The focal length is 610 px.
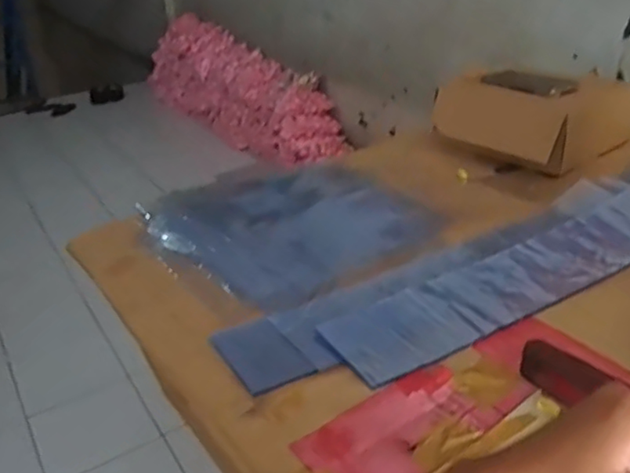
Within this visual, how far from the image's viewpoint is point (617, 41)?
5.802 ft

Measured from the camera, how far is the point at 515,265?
70.9cm

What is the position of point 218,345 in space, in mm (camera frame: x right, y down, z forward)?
(-96, 108, 612)

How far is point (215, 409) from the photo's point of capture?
0.55m

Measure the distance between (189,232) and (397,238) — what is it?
0.906ft

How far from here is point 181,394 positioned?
0.57 metres

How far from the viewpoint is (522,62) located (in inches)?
83.78

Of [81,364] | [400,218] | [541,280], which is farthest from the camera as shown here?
[81,364]

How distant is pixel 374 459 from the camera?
0.49 m

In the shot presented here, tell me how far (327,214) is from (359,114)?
84.47 inches

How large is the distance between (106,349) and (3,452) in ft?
1.36

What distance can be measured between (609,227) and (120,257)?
645 millimetres

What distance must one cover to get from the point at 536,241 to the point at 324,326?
31.2 cm

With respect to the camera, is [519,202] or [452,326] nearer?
[452,326]

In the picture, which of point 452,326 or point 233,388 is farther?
point 452,326

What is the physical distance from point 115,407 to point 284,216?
46.31 inches

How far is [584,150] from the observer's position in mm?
994

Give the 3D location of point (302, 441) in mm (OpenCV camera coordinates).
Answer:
(-10, 170, 513)

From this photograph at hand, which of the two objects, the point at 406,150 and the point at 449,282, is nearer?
the point at 449,282

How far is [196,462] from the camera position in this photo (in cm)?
159.8

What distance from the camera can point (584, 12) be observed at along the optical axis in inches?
72.36

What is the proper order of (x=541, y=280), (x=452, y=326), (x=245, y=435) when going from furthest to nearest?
(x=541, y=280) > (x=452, y=326) > (x=245, y=435)

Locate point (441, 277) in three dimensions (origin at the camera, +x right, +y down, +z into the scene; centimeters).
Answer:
(14.7, 4.7, 70.2)
